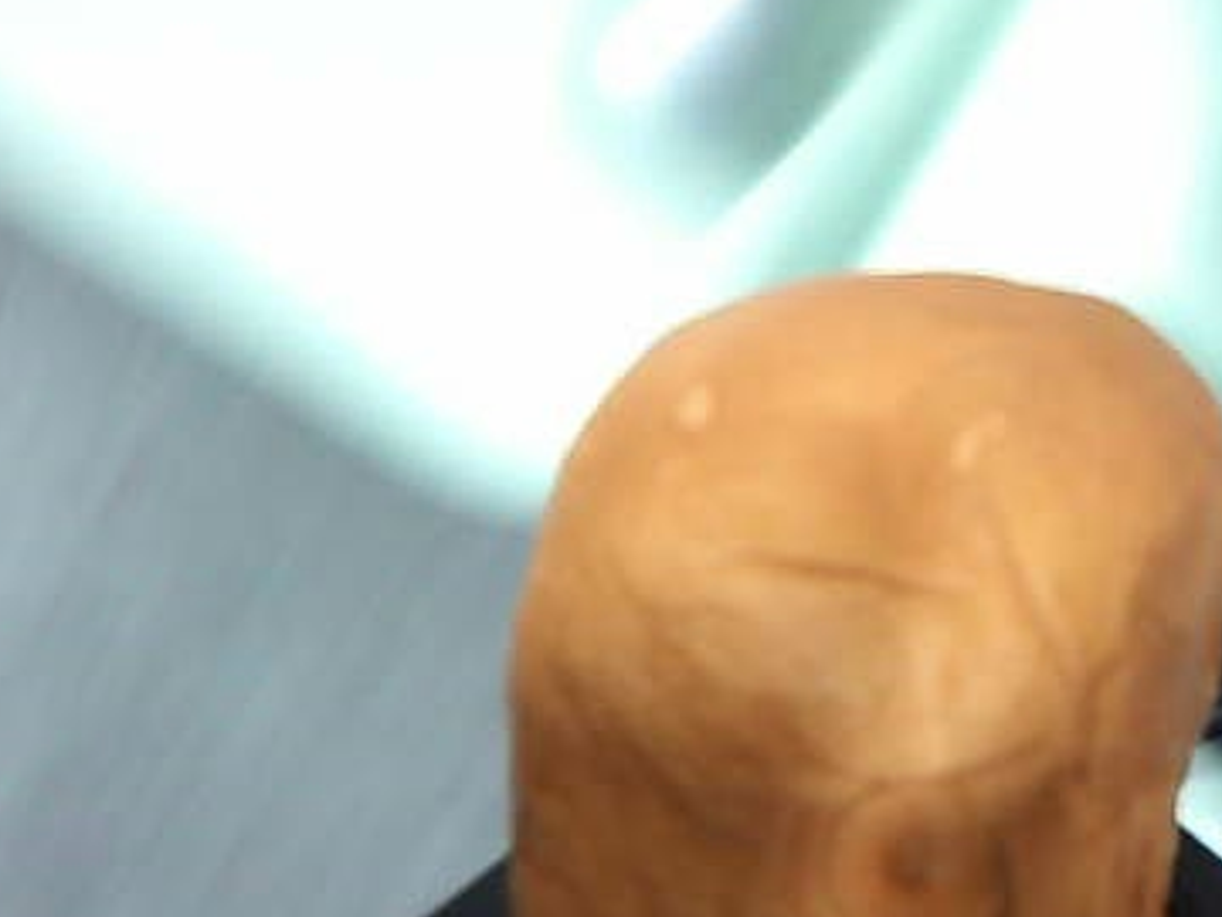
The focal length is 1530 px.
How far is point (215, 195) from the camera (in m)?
0.232
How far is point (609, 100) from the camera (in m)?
0.219
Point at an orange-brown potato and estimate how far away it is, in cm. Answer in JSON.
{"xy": [877, 599], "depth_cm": 8.6}
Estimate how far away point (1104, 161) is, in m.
0.246
